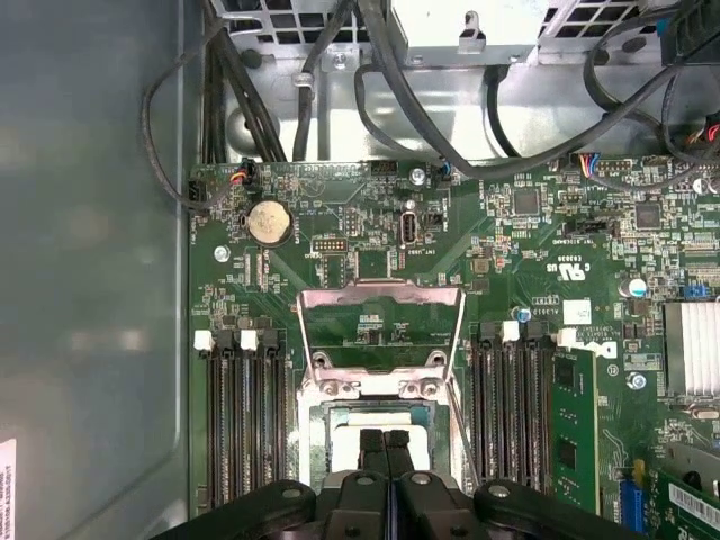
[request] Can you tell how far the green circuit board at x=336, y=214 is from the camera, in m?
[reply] Around 0.215 m.
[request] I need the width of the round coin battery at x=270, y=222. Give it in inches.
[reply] Around 0.9 in.
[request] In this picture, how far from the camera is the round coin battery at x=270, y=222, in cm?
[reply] Around 20.9 cm.
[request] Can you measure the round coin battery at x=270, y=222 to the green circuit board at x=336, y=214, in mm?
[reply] Around 32 mm.
